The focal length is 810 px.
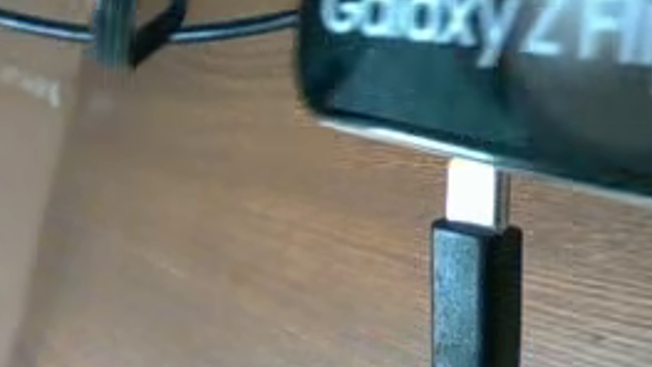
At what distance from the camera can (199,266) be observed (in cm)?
44.0

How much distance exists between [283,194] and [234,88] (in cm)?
9.9

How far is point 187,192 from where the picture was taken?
0.48 metres

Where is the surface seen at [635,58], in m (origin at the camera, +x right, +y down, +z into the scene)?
(0.028, -0.011, 0.069)

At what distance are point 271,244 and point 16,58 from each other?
46.7cm

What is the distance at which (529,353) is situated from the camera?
0.713ft

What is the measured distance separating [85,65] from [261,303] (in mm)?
456

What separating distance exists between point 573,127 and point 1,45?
74.0cm

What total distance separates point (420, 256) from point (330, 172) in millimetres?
77

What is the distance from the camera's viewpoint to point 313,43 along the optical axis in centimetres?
10.0

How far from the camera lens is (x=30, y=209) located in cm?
77.0

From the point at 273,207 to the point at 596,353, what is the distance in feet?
0.67

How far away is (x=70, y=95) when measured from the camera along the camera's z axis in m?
0.77

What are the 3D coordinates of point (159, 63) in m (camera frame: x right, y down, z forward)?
(-0.109, -0.082, 0.573)

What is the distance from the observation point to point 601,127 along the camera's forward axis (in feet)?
0.23

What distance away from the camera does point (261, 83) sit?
0.42m

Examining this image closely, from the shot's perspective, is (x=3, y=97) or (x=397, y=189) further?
(x=3, y=97)

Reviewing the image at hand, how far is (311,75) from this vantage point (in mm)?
100

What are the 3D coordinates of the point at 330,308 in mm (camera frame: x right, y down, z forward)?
(3, 47, 315)
